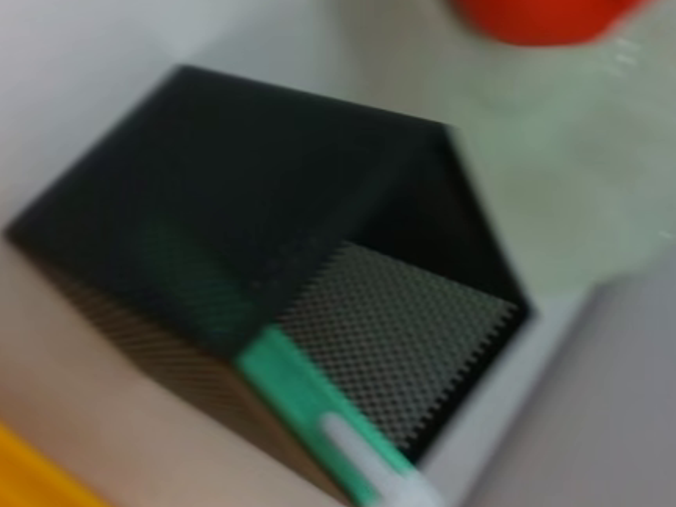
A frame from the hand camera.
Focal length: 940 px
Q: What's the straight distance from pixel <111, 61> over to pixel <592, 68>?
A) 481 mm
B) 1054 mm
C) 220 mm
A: C) 220 mm
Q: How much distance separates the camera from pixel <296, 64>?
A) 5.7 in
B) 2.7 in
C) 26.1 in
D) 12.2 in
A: D) 12.2 in
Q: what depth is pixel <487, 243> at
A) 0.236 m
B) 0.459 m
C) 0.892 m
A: A) 0.236 m
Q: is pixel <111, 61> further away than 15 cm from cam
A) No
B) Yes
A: B) Yes
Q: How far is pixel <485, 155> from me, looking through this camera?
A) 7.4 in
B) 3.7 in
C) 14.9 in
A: C) 14.9 in
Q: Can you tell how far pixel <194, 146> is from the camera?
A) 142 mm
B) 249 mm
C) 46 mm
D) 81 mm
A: B) 249 mm
